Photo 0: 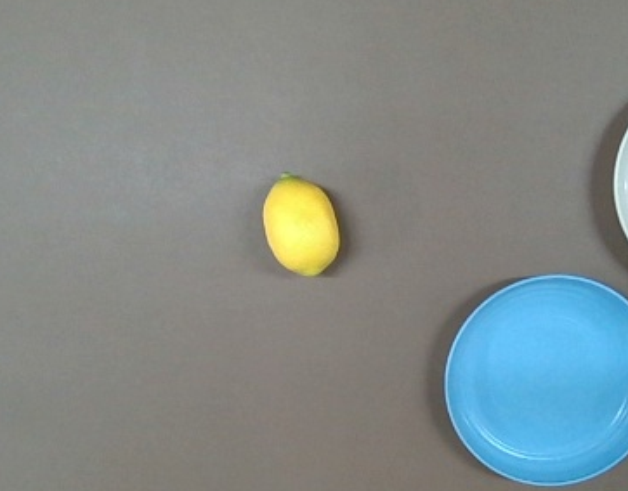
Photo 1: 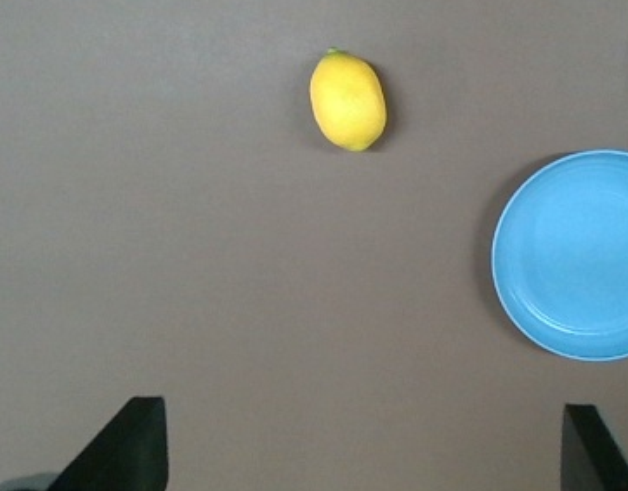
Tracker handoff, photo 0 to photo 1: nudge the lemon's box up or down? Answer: Up
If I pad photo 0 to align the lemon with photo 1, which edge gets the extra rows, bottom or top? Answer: Bottom
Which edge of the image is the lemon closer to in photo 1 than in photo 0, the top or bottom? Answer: Top
